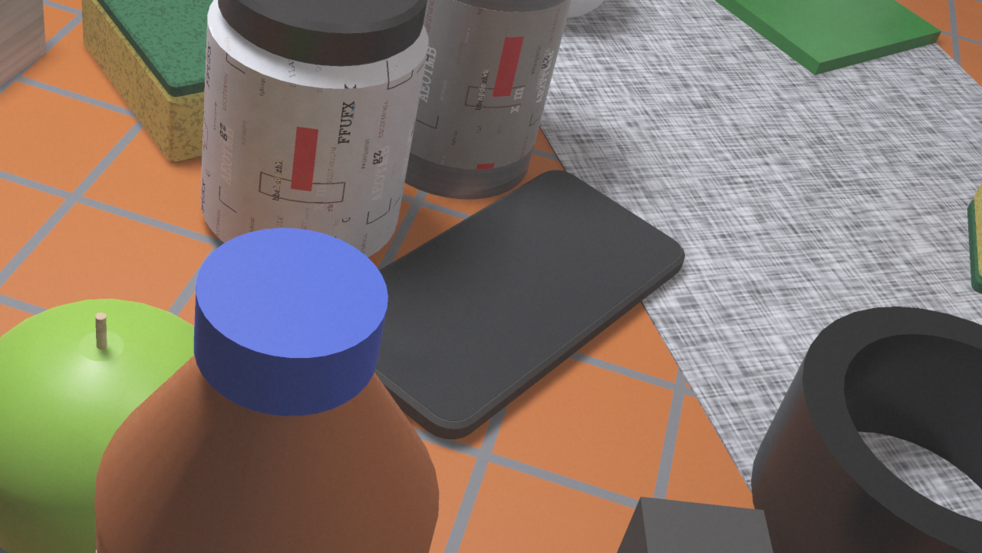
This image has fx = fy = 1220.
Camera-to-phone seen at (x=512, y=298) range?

43 cm.

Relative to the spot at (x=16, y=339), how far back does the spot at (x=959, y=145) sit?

28 cm.

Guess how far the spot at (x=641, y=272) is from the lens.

46 cm.

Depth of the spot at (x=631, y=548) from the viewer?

32 cm.

